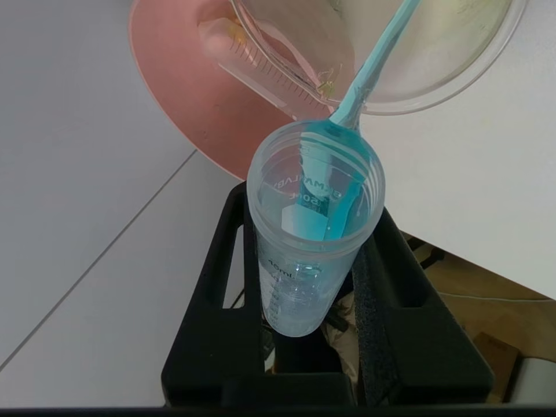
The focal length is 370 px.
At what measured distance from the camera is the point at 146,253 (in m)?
0.437

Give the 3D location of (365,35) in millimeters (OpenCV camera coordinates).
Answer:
(53, -104, 224)

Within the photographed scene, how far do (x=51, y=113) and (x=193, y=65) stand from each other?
110mm

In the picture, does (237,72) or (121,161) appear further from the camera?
(121,161)

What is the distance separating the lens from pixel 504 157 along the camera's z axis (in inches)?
9.28

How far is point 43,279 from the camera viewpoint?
1.060 ft

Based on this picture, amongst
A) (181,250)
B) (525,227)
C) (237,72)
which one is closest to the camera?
(237,72)

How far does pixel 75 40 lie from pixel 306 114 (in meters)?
0.175

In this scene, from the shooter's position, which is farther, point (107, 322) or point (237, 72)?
point (107, 322)

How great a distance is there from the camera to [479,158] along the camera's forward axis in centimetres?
24.8

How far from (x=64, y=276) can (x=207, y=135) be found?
196 millimetres

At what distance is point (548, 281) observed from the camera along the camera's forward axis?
30.4cm

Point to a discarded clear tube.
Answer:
(262, 73)

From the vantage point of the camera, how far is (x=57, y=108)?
0.885 ft

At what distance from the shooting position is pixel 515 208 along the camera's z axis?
0.263 meters

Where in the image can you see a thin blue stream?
(376,58)

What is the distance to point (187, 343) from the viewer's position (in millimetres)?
72

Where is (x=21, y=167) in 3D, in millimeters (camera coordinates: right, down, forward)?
(-186, -30, 265)

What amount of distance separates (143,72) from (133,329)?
0.354 metres
